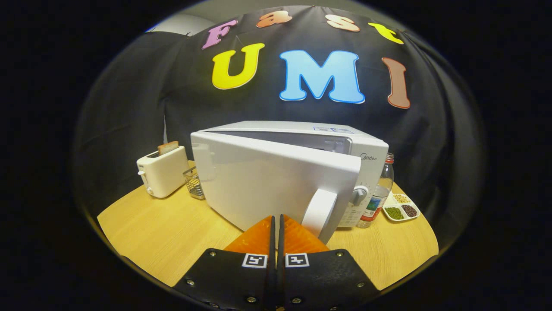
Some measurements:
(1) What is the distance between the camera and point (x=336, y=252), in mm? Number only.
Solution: 65
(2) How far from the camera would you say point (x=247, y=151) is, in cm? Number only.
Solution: 16.4
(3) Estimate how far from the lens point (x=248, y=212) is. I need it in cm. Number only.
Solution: 21.6
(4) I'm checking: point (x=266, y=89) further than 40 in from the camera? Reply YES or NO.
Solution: NO
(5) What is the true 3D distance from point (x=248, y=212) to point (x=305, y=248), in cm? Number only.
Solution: 15.5
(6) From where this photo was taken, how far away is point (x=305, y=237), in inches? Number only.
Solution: 3.8
